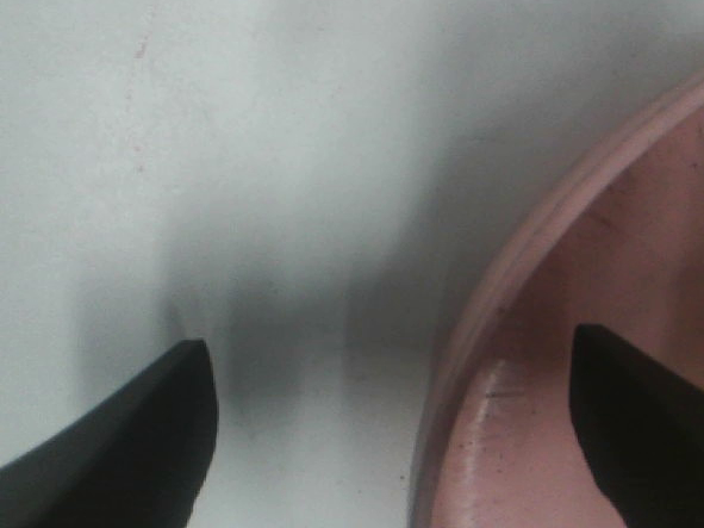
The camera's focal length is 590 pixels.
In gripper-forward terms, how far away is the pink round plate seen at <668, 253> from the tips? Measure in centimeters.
Close to 0.8cm.
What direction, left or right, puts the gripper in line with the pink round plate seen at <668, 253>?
Looks like right.
